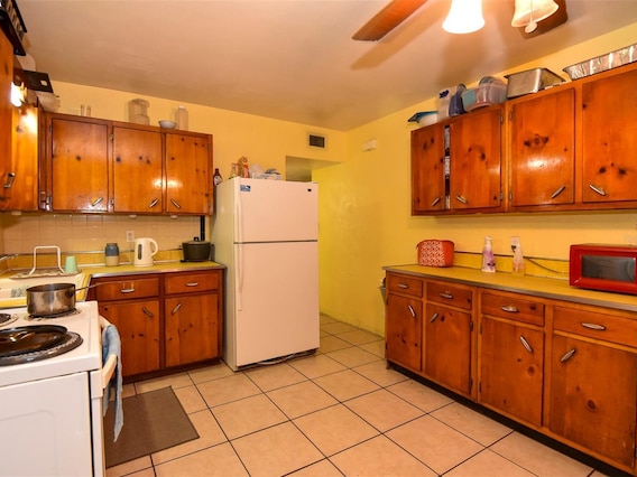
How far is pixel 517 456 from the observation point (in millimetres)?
1948

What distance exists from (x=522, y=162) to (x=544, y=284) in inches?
32.4

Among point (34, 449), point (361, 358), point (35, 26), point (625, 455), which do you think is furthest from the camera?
point (361, 358)

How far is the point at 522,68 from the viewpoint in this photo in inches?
106

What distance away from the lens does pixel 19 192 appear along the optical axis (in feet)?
7.18

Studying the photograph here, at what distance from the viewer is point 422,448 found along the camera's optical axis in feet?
6.56

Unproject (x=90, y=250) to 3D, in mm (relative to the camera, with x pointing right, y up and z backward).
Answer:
(-2055, -105, -2994)

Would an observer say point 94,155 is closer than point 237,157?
Yes

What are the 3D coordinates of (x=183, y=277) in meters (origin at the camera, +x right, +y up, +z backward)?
(-1.17, -0.33, -2.91)

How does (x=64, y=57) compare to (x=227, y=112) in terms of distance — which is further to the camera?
(x=227, y=112)

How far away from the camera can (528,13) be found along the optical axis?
59.0 inches

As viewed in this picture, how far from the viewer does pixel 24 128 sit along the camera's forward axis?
80.7 inches

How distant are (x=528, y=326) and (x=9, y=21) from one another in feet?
9.79

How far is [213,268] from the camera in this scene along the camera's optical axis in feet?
9.98

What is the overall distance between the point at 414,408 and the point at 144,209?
2667 millimetres

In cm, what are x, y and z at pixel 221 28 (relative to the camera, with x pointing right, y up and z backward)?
(-61, 132, -212)

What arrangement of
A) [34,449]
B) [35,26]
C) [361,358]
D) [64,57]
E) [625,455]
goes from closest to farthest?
[34,449] → [625,455] → [35,26] → [64,57] → [361,358]

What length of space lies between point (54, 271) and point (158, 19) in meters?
2.06

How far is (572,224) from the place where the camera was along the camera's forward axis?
7.88 ft

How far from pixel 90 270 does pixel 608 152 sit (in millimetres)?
3642

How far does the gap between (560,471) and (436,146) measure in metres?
2.28

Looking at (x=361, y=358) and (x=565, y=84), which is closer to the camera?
(x=565, y=84)

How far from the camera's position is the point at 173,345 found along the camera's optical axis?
2.86 metres
